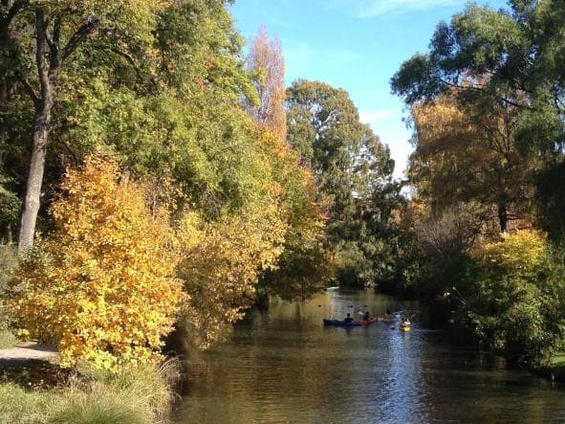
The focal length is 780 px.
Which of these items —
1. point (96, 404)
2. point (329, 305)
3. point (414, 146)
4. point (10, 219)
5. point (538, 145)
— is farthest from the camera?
point (329, 305)

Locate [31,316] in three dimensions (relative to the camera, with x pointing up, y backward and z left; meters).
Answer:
(-2.52, -19.16, 5.99)

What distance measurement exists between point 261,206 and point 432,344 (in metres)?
12.0

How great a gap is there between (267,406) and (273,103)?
1732 inches

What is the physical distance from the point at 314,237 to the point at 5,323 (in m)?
29.1

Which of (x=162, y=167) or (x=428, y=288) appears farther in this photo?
(x=428, y=288)

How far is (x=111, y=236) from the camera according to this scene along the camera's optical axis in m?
19.2

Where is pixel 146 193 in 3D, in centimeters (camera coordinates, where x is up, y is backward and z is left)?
(64, -2989, 503)

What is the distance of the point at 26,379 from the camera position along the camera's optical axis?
64.4 feet

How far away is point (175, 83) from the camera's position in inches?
1240

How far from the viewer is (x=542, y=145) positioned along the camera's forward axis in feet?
74.5

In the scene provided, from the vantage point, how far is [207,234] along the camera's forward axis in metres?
31.5

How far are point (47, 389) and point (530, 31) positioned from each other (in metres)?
20.4

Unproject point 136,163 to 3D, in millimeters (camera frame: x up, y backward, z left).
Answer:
(1798, -30316, 5472)

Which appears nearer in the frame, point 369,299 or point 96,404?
point 96,404

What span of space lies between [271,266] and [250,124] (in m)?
7.38

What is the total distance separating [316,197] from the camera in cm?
7459

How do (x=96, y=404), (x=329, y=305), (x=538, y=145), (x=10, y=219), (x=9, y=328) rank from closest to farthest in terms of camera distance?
(x=96, y=404)
(x=538, y=145)
(x=9, y=328)
(x=10, y=219)
(x=329, y=305)

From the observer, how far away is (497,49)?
99.1 feet

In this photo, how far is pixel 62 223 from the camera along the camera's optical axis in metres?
20.7

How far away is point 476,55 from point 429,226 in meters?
25.5

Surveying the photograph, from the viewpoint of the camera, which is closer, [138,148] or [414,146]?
[138,148]

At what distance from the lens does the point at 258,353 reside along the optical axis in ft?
118
